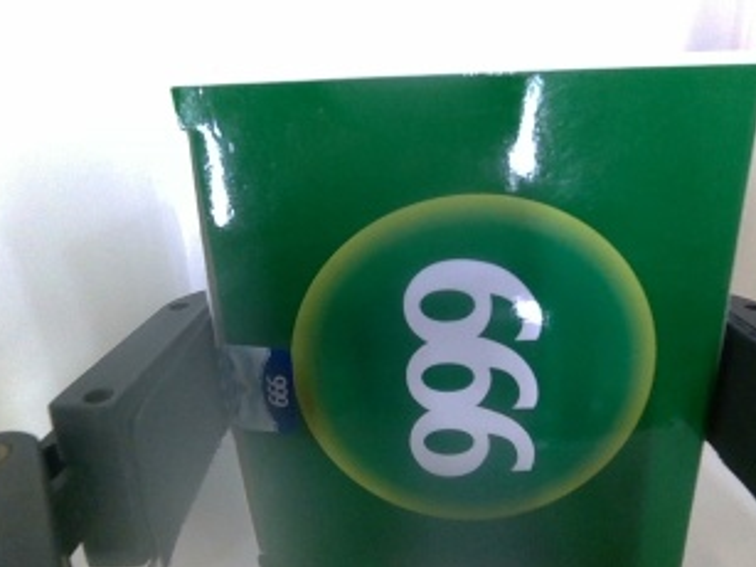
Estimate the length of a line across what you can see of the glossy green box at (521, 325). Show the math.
Actual size: about 7.4 cm
Edges: (219, 340), (723, 316)
Size in pixels = sqrt((723 - 219)^2 + (340 - 316)^2) = 505 px
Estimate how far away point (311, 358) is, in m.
0.079
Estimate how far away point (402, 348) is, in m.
0.077
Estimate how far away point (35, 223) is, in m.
0.165
